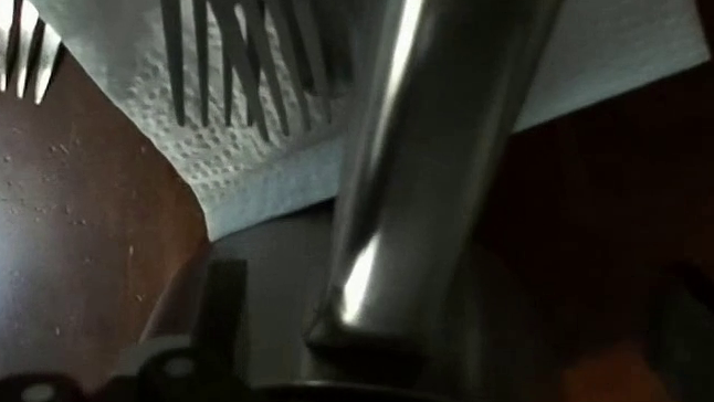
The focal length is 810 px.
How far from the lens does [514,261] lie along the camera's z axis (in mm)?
267

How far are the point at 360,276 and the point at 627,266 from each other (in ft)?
0.45

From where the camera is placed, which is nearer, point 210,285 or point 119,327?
point 210,285

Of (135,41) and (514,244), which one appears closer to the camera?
(135,41)

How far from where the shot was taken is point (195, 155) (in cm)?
23.3

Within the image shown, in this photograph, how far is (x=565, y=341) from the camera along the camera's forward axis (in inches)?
11.47

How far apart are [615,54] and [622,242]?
2.80 inches

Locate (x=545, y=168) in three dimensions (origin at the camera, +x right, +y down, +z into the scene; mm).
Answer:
(55, -10, 243)

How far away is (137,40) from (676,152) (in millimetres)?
153

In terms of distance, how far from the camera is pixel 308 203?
241 mm

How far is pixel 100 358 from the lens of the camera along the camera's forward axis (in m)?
0.31

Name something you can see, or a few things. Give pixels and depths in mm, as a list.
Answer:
- napkin [606,42]: 211 mm

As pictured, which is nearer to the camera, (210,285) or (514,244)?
(210,285)

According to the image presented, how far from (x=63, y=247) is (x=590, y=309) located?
0.595 feet

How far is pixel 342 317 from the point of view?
0.17 metres

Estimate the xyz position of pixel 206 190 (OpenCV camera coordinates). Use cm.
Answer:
(-4.6, -0.3, 24.1)

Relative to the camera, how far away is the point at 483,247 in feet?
0.84

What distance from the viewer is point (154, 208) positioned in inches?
10.23
